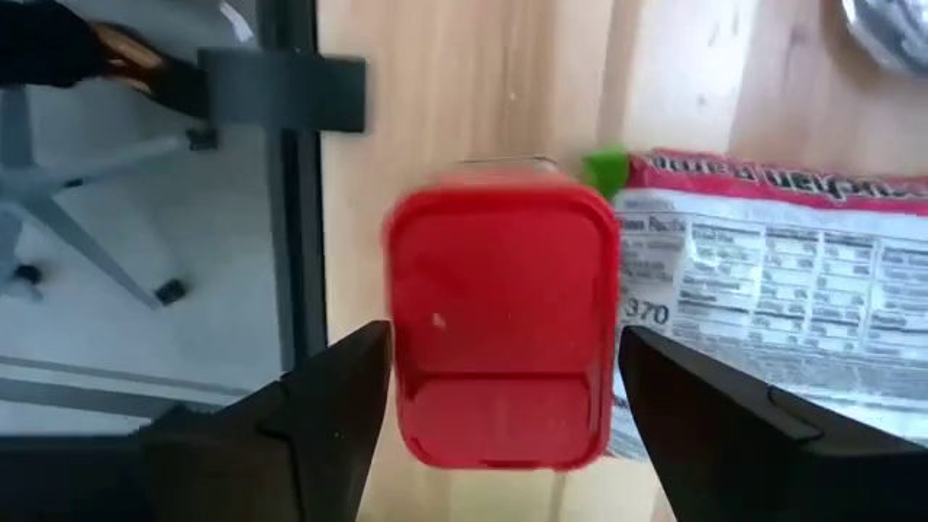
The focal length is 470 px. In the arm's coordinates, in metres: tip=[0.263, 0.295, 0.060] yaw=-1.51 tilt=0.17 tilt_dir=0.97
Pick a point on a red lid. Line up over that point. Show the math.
Red lid: at (503, 251)
Going straight down, the gripper lands at: (510, 343)
Gap right in the picture ≈ -0.002 m
Gap up in the picture ≈ 0.024 m
Picture right, in the arm's axes = (cos(yaw), sin(yaw)) = (cos(-1.51), sin(-1.51)) = (0.061, -0.998)
Picture up, in the arm's axes = (-sin(yaw), cos(yaw)) = (0.998, 0.061)
Move = gap right * picture right + gap up * picture up = -0.002 * (0.061, -0.998) + 0.024 * (0.998, 0.061) = (0.024, 0.003) m
Target = tip + move = (0.263, 0.295) + (0.024, 0.003) = (0.287, 0.298) m
Length of the move = sqrt(0.024^2 + 0.003^2) = 0.024 m
Already lined up (within 0.02 m)? 0.024 >= 0.02, so no
